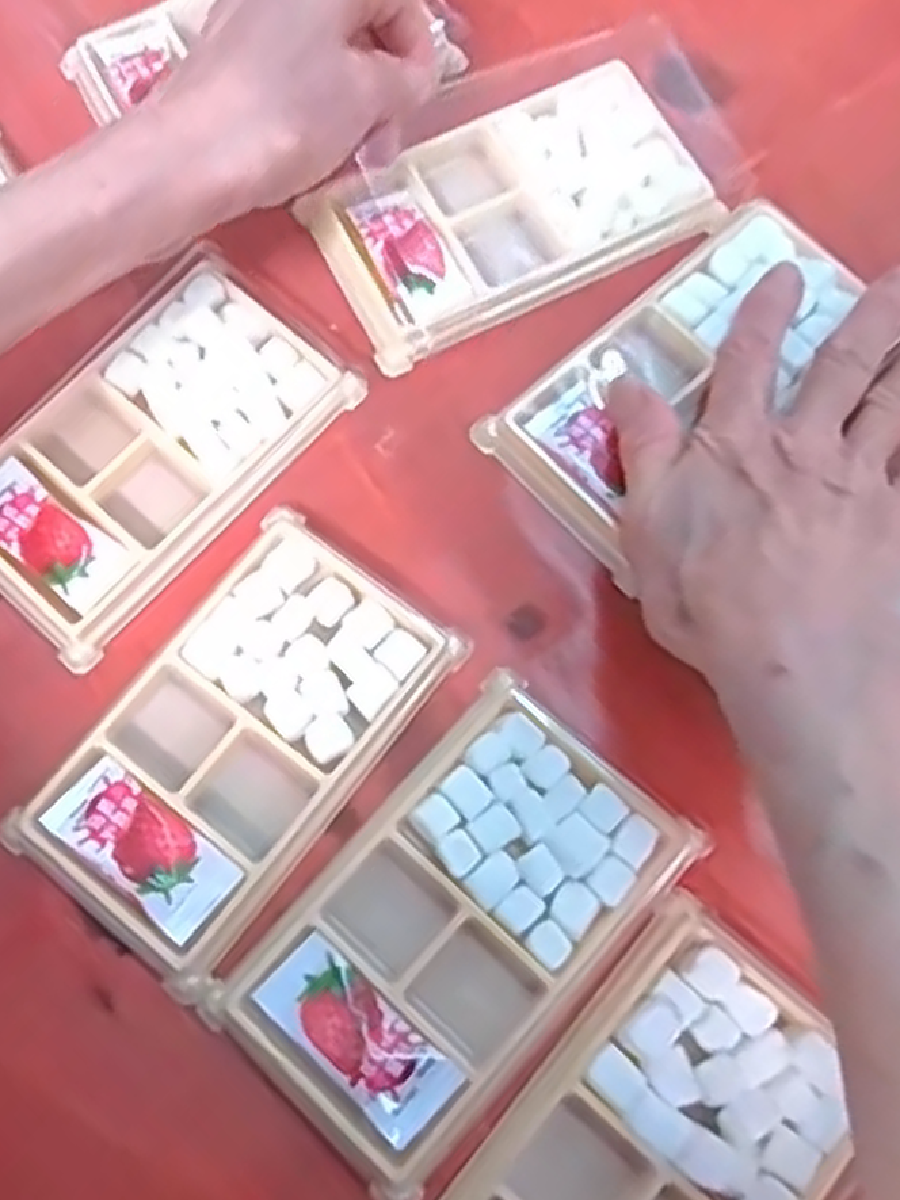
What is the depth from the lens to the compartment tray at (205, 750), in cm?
32.8
